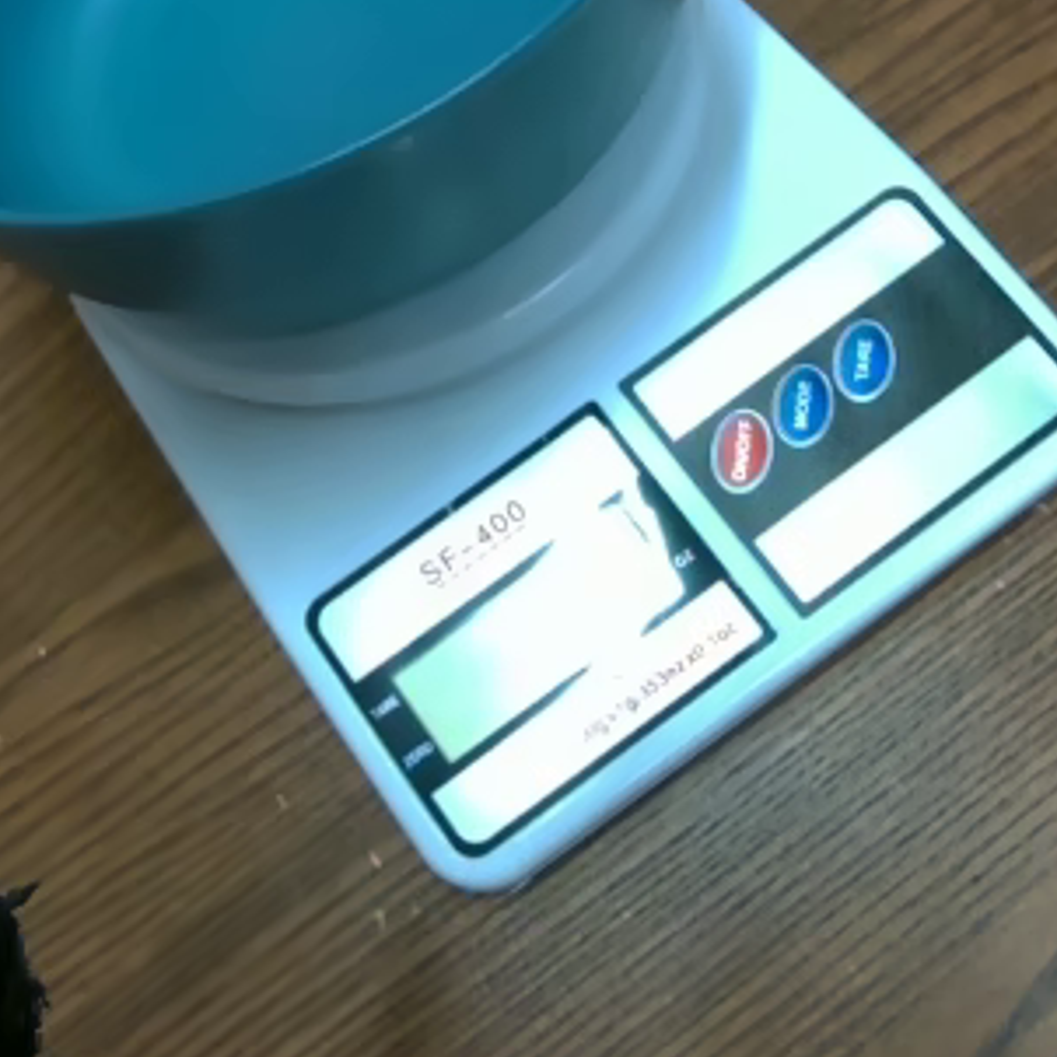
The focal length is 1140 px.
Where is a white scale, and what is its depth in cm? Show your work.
Position in the image: (572, 488)
Opposite edges: (268, 615), (919, 172)
Span in the image = √((919 - 268)² + (615 - 172)²) = 787 px
Real span ≈ 15.0 cm
Depth = focal length × real span / span in the image = 1140 × 15.0 / 787 = 21.7 cm
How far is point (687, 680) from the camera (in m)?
0.20
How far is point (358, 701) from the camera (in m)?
0.21
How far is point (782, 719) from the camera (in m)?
0.21
